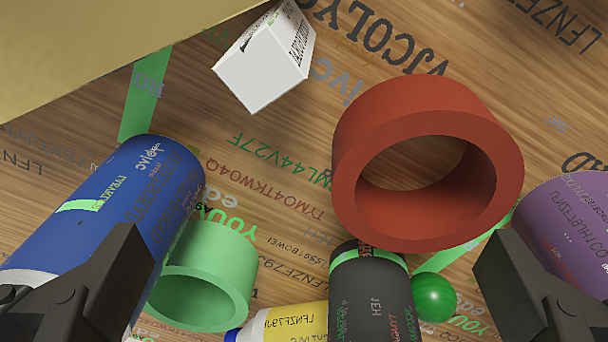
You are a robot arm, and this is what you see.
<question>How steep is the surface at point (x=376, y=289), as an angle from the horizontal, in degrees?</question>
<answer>90°</answer>
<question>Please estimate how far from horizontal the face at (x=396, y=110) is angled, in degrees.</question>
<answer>90°</answer>
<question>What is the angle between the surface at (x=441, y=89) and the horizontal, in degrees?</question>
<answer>90°</answer>
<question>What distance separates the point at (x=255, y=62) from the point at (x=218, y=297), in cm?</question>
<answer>25.9 cm</answer>
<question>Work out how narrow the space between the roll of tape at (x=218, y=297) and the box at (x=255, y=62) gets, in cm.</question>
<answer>15.1 cm</answer>
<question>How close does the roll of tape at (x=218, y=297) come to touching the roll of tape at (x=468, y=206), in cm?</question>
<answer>10.7 cm</answer>
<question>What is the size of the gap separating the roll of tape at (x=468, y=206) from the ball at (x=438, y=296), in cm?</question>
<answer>7.1 cm</answer>
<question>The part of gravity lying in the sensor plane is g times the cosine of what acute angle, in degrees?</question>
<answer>53°</answer>
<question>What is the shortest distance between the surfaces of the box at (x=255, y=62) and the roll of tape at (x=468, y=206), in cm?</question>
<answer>4.5 cm</answer>
